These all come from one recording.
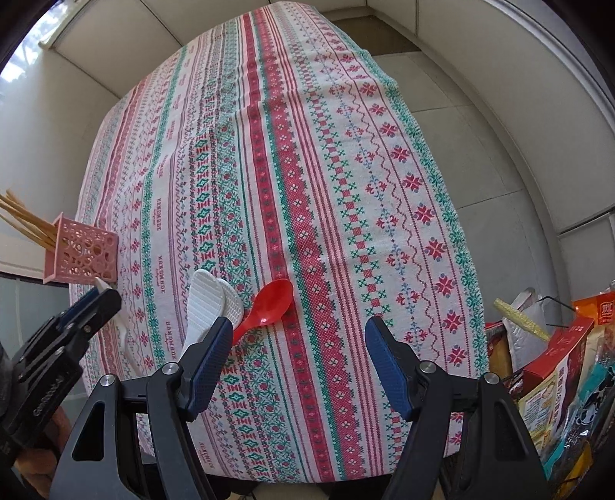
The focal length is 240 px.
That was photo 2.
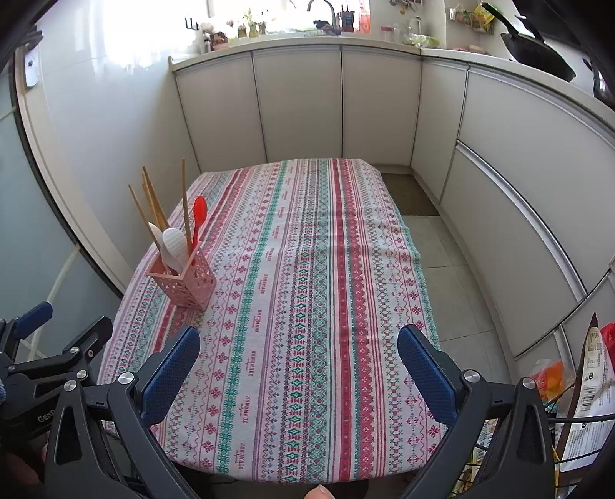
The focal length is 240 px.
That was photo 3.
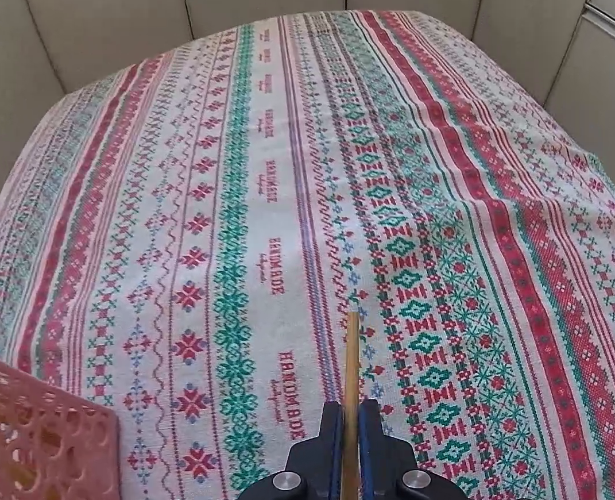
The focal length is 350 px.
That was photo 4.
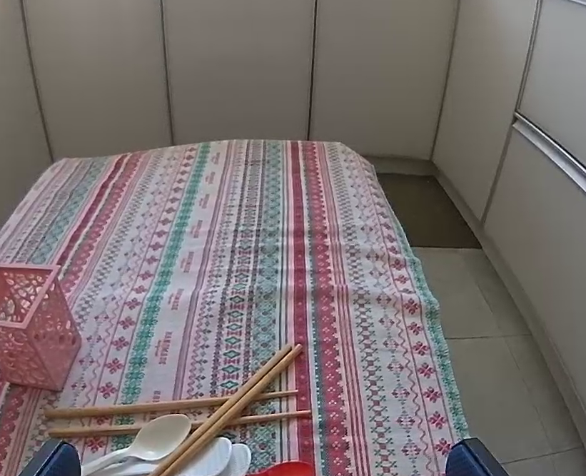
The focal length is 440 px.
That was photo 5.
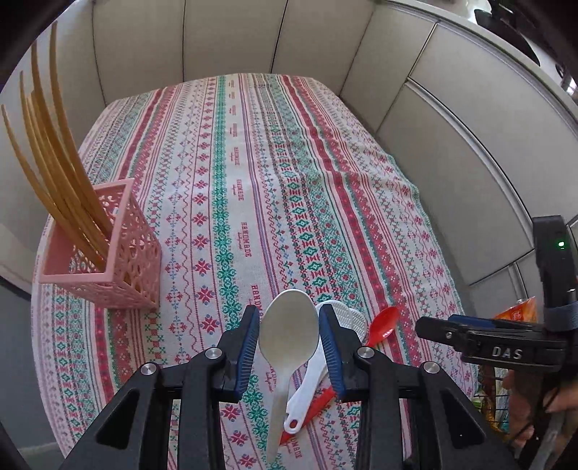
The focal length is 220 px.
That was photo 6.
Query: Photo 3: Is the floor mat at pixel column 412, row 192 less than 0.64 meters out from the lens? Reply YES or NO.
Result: NO
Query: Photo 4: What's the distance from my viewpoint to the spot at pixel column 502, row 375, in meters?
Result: 0.146
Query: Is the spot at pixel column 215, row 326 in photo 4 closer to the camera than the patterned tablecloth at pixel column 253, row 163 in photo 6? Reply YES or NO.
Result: YES
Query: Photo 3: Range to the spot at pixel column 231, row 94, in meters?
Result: 0.897
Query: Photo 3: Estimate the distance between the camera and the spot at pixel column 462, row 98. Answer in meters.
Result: 0.559
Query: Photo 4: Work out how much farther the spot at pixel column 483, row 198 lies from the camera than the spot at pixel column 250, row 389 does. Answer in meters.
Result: 0.060
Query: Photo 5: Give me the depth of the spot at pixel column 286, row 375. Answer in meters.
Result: 0.400
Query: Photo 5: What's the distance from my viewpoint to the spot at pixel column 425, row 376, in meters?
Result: 0.403
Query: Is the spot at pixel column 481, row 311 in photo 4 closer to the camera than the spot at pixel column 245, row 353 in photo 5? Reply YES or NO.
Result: YES
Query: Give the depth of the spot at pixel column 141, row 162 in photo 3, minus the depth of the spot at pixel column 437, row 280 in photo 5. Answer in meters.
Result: -0.321
